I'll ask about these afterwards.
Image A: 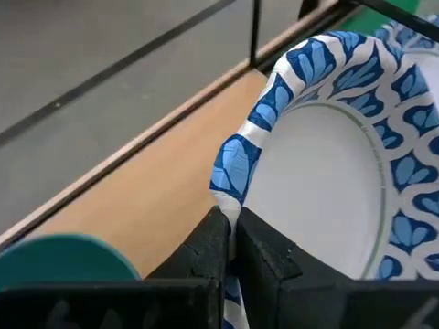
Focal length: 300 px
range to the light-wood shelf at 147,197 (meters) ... 0.30
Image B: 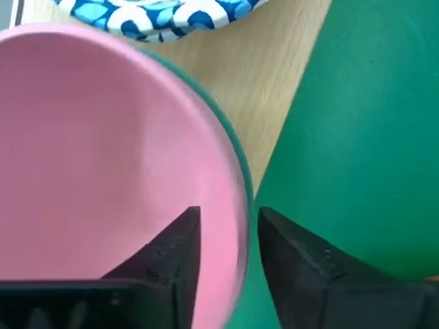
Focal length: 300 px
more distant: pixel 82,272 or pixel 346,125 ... pixel 346,125
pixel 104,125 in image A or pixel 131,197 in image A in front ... pixel 131,197 in image A
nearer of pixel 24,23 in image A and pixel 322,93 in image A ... pixel 322,93 in image A
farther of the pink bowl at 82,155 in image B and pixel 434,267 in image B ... pixel 434,267 in image B
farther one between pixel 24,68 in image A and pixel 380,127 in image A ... pixel 24,68 in image A
